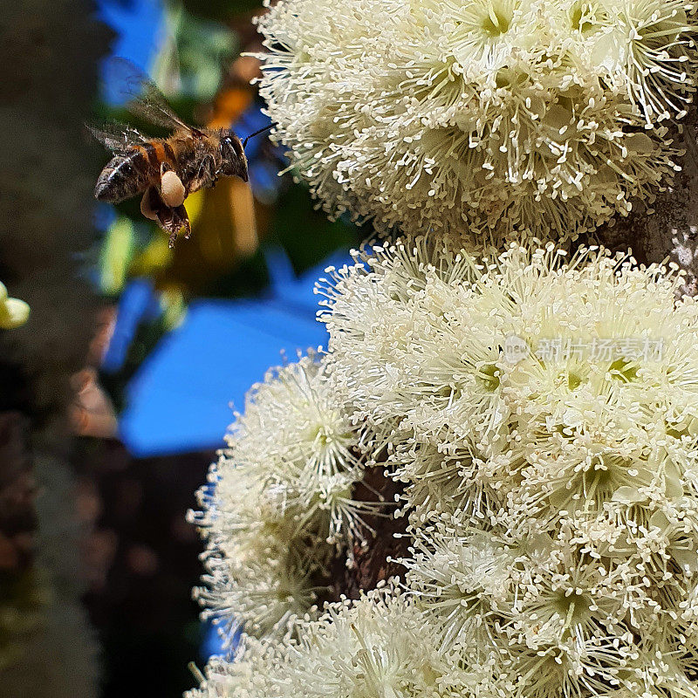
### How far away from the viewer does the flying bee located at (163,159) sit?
Depth: 93 mm.

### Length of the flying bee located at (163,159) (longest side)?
About 14 mm, I think.

